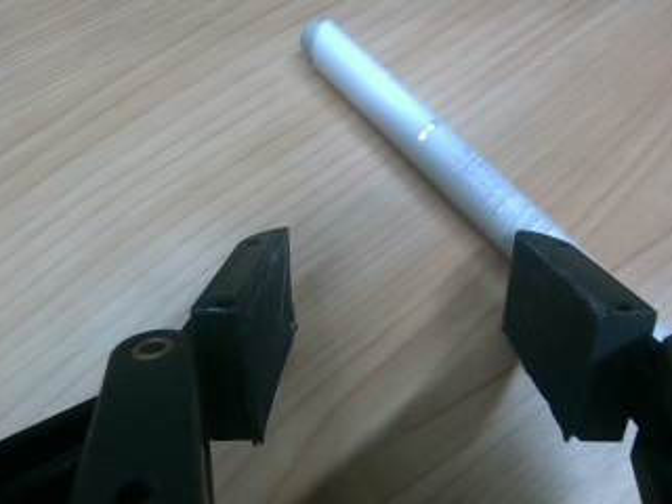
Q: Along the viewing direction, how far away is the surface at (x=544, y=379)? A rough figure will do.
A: Approximately 7cm
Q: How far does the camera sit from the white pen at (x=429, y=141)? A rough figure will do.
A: Approximately 11cm
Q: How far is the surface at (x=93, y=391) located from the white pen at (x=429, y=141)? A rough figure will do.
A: Approximately 10cm
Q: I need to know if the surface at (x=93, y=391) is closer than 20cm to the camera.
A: Yes
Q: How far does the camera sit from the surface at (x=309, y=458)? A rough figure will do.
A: Approximately 10cm
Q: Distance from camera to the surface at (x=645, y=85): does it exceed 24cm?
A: No
